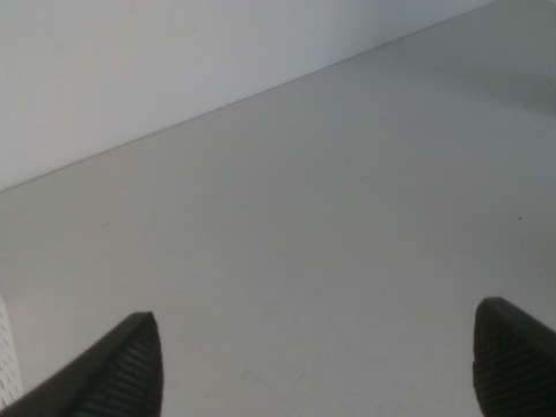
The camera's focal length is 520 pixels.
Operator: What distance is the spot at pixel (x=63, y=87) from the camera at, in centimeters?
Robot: 55.2cm
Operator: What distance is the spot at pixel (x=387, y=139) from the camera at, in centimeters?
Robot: 58.9cm
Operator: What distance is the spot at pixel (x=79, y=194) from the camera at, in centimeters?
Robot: 58.6cm
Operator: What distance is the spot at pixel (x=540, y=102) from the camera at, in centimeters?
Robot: 59.9cm
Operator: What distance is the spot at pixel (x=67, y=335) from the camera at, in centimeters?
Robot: 46.1cm
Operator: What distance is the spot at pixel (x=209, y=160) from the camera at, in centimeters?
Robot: 60.0cm
